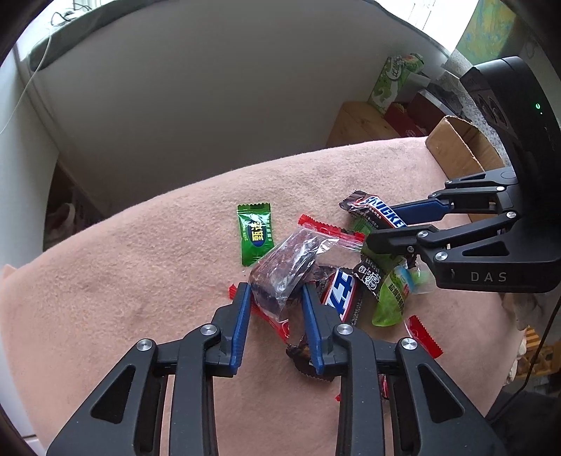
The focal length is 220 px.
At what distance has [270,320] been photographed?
11.5 cm

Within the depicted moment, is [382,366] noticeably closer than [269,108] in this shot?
Yes

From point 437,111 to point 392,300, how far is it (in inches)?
30.70

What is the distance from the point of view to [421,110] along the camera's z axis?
1.822 feet

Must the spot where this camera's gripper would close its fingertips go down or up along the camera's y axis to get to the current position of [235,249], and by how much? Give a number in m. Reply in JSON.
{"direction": "up", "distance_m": 0.023}

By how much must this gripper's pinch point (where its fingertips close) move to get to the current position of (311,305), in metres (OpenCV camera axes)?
(0.017, -0.001, -0.034)

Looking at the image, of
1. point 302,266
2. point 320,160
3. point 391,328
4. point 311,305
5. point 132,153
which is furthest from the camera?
point 132,153

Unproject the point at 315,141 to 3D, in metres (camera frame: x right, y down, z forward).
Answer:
(0.168, -0.398, 0.869)

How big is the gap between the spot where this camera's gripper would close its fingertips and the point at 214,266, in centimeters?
4.7

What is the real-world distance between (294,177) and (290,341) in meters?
0.13

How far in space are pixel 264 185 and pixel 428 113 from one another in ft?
2.54

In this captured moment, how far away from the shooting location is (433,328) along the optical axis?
144 millimetres

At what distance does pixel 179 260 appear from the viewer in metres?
0.14

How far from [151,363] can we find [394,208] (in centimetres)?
18.7

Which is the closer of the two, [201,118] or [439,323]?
[439,323]

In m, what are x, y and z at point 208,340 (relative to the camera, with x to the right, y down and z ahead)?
(-0.025, 0.040, 0.071)

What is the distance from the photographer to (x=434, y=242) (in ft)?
0.32

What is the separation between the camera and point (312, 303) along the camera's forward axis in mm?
98

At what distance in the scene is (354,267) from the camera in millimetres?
145

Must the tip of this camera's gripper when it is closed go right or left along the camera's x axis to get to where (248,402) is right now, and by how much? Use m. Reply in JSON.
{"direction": "left", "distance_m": 0.018}

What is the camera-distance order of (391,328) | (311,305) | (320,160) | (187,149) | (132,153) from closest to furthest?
(311,305) → (391,328) → (320,160) → (132,153) → (187,149)

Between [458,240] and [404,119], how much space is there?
0.78m

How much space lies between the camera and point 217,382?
0.11 m

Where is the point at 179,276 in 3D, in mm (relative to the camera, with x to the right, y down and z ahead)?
(-68, 30, 138)

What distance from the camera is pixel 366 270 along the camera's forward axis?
14.0cm

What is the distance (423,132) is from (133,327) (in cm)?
91.6

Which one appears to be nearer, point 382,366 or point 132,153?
point 382,366
